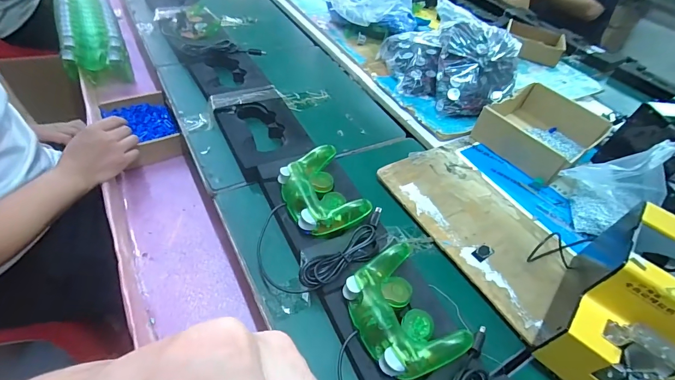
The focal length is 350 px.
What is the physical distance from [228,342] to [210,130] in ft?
1.96

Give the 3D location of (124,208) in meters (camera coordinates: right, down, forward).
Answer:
(-0.377, 0.032, 0.613)

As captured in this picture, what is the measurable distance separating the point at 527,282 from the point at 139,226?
0.62 m

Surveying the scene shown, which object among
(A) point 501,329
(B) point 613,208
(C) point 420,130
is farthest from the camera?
(C) point 420,130

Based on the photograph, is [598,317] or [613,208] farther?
[613,208]

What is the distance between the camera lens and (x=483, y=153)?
668 mm

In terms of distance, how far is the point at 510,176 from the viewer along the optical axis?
63.4 centimetres

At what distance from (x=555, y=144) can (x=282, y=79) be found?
0.61 meters

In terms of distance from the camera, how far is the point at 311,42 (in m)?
0.94

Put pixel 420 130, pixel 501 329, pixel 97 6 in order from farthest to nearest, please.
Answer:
pixel 97 6 → pixel 420 130 → pixel 501 329

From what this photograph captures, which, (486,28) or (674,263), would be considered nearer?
(674,263)

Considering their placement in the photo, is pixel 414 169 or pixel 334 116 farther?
pixel 334 116

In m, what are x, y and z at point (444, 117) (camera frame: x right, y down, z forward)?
(0.228, -0.154, 0.737)

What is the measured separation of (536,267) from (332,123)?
43.5cm

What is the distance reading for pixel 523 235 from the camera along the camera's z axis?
54.1cm

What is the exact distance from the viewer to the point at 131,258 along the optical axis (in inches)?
21.25

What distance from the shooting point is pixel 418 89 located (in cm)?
77.8

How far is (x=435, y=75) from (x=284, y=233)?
0.52 meters

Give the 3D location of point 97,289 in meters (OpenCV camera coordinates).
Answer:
(-0.460, 0.190, 0.664)

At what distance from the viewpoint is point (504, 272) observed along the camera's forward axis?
1.626ft

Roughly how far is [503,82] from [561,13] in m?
0.91

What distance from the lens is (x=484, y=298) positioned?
46.5cm

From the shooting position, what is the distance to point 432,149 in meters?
0.66
